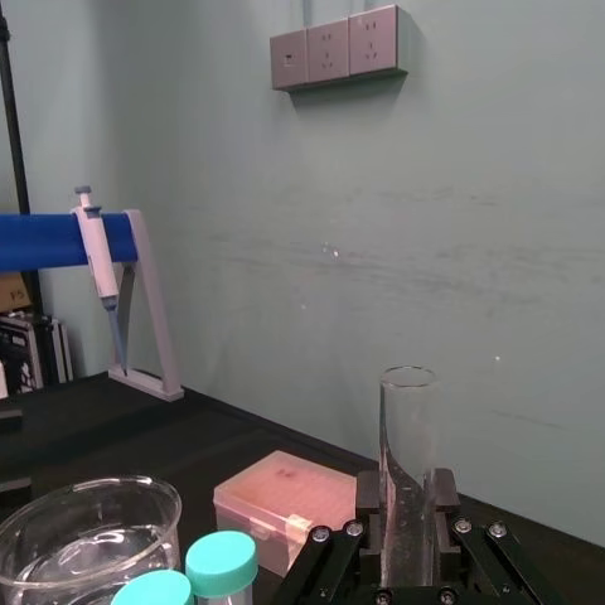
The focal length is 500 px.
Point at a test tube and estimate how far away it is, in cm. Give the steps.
Pixel: (221, 561)
Edges: (187, 567), (256, 567)
Size in the image = 256 - 187 = 69 px
True size ≈ 3.3 cm
Distance = focal length · true size / size in the image = 500 · 3.3 / 69 = 23.9 cm
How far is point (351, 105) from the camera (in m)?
0.838
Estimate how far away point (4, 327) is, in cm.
156.3
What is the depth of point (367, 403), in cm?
94.1
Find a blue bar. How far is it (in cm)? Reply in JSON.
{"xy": [5, 242], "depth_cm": 57.8}
